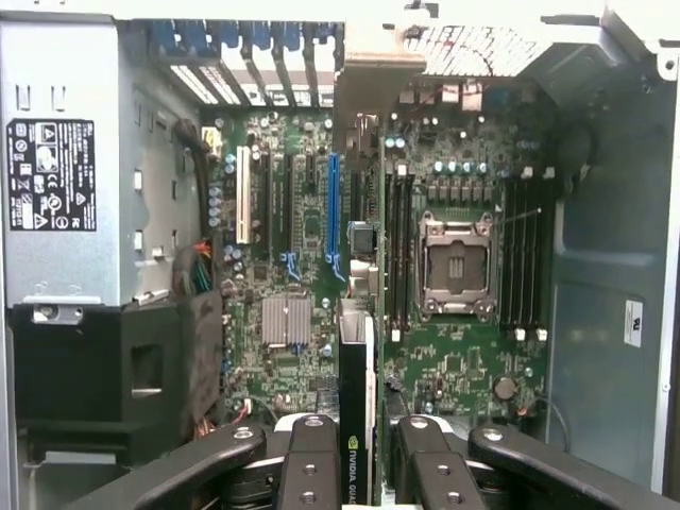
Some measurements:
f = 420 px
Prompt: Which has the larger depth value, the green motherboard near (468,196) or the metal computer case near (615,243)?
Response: the green motherboard

